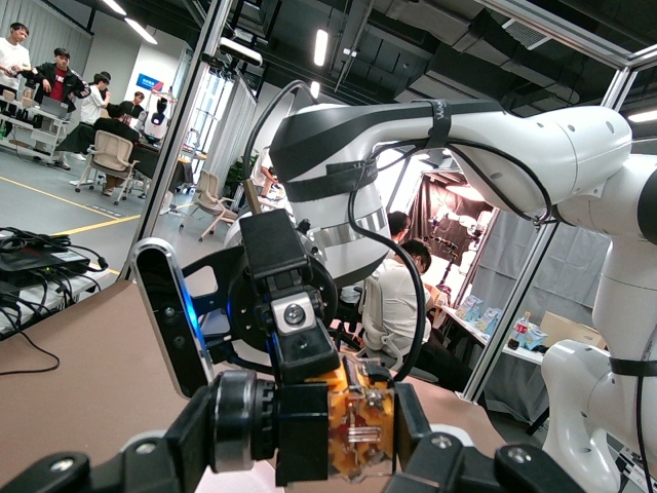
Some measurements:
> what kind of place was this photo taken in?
it's a big indoor lab or workshop with an open dark ceiling and people working in the background.
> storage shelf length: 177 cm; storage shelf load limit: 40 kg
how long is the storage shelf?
the storage shelf is 177 cm long.
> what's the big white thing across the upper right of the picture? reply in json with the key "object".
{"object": "robot arm"}
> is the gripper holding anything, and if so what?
nothing that i can see
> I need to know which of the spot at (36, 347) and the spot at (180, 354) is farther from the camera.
the spot at (36, 347)
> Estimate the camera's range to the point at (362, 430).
141 mm
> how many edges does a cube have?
twelve edges
